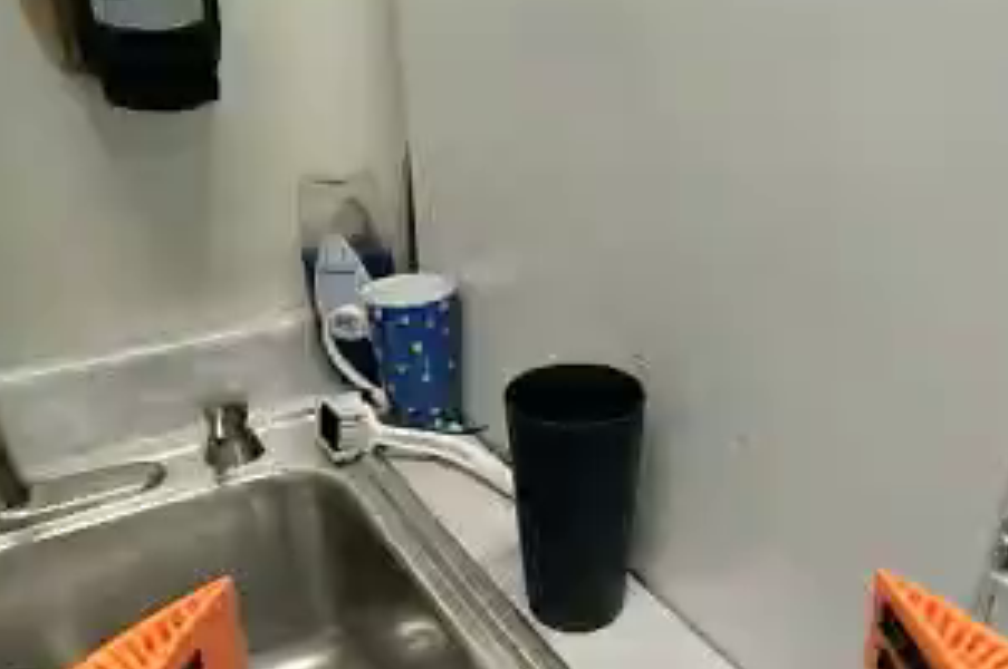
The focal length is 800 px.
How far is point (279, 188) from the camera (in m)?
0.781
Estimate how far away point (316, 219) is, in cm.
76.8
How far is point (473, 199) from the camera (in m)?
0.675
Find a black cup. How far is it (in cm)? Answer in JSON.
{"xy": [594, 506], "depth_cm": 48.7}
